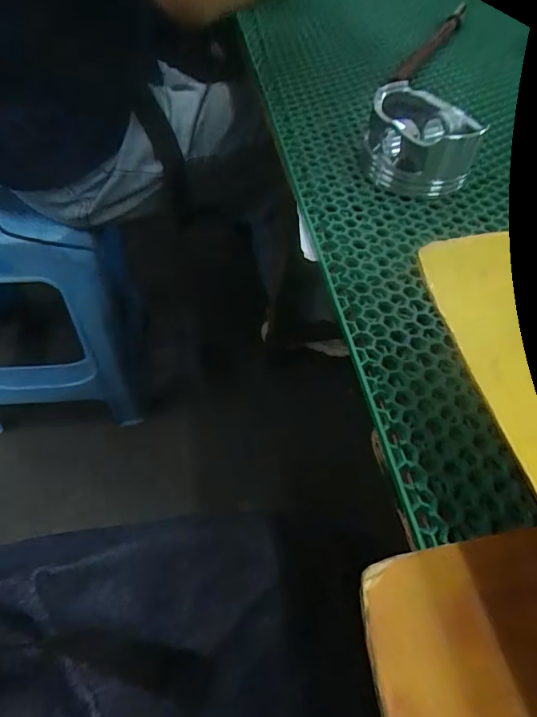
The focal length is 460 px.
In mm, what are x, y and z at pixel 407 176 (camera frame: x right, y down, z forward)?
(106, -139, 352)

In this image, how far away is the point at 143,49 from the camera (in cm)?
66.7

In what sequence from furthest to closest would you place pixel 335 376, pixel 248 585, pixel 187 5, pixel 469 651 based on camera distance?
1. pixel 335 376
2. pixel 187 5
3. pixel 248 585
4. pixel 469 651

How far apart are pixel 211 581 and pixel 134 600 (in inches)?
2.59

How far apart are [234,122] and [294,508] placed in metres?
0.49

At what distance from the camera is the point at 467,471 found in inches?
8.67

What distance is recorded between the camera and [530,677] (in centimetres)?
17.0

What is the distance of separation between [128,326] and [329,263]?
2.663ft

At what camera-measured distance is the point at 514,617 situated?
0.18 m

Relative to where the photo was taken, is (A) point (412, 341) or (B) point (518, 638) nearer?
(B) point (518, 638)

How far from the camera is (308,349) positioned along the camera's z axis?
3.638 ft

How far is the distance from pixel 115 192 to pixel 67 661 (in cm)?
49.2

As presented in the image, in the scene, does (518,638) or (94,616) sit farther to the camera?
(94,616)

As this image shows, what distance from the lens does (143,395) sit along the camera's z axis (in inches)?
45.98

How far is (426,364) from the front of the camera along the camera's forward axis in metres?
0.26

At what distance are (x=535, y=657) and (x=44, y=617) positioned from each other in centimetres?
27.5

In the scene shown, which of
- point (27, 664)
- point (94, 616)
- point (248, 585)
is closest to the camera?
point (27, 664)

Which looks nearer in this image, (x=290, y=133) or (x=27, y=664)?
(x=27, y=664)

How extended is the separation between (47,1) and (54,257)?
304 mm

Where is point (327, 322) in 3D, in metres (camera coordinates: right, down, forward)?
(0.134, -0.083, 1.047)

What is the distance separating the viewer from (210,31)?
0.62 meters

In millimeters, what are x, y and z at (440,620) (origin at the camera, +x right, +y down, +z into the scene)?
(67, 102, 180)

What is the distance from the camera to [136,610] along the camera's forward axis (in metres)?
0.33
